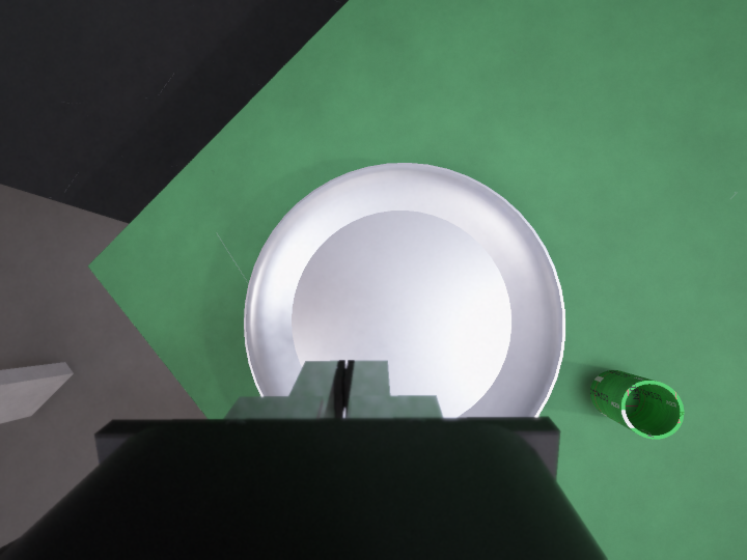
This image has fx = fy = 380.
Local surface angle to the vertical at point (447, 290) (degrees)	90
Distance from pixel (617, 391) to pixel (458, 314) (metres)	0.115
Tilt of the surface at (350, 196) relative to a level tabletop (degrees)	26
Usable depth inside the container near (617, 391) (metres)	0.044
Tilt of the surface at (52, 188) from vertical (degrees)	0
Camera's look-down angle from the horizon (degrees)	80
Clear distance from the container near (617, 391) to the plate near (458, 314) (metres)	0.031
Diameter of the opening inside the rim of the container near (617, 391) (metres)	0.031
